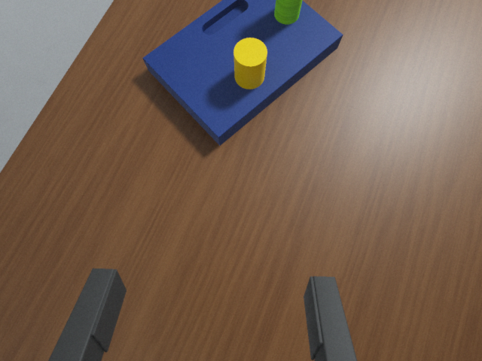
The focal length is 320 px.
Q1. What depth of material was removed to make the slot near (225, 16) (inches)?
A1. 0.4

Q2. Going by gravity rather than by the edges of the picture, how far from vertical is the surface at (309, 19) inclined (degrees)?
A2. 90

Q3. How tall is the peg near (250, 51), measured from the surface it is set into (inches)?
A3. 1.8

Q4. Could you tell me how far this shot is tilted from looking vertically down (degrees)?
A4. 16

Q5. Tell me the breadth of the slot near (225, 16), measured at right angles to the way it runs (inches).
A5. 0.8

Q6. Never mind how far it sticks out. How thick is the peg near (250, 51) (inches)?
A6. 1.5

